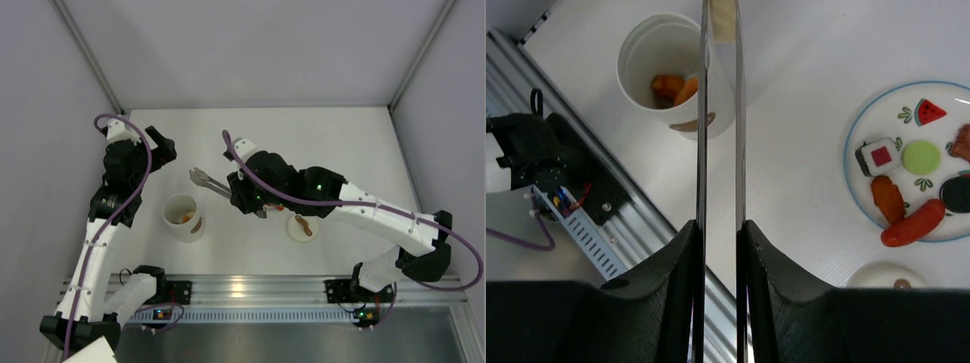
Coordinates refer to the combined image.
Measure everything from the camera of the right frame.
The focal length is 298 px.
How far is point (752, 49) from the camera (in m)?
0.437
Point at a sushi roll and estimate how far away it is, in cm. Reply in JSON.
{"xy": [878, 156], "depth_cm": 37.1}
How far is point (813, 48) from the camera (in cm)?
42.0
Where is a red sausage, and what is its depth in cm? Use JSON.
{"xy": [913, 225], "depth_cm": 35.1}
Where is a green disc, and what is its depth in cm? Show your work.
Position in the image: (921, 156)
Edge pixels: (902, 157), (940, 157)
Size in pixels = 940 - 902 = 38 px
Physical size ~ 4.7 cm
Depth = focal length * physical size / size in pixels = 298 * 4.7 / 38 = 36.9 cm
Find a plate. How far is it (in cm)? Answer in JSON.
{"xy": [849, 143], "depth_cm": 39.6}
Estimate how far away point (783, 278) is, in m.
0.081
